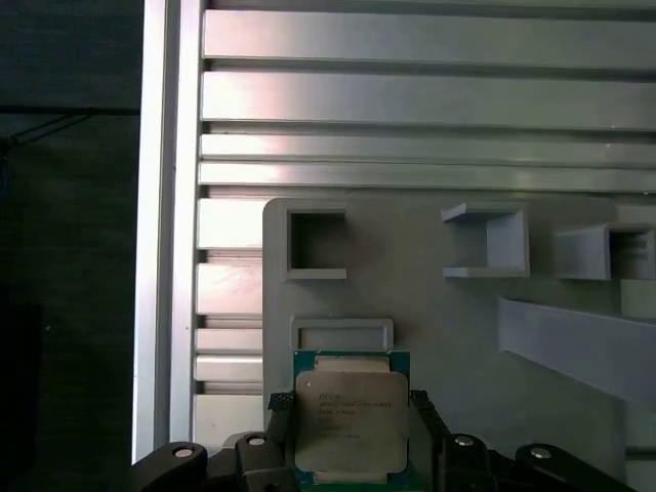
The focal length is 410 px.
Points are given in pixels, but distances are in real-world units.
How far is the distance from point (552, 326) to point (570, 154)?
125mm

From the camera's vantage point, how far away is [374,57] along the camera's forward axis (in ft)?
0.835

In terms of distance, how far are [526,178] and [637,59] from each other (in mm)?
106

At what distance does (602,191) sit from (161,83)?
0.285 m

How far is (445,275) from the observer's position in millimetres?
239

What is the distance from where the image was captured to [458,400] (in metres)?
0.242

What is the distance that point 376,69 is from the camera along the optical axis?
0.259m

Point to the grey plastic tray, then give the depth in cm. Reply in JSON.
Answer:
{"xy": [410, 288], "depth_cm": 24.4}

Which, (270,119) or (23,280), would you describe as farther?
(23,280)

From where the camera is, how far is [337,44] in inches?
10.03

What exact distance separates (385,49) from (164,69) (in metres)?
0.139

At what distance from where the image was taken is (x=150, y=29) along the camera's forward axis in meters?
0.252

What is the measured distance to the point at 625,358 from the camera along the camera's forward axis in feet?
0.478

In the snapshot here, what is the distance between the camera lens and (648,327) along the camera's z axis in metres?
0.135

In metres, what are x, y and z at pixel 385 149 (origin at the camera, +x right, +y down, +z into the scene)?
(0.037, -0.063, 0.254)

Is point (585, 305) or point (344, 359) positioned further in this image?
point (585, 305)

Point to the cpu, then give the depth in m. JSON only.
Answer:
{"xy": [352, 418], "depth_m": 0.152}

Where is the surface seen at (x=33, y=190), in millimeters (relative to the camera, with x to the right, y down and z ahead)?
(-796, -163, 1093)

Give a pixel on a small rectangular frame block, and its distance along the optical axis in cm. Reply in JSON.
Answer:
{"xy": [340, 331], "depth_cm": 23.0}
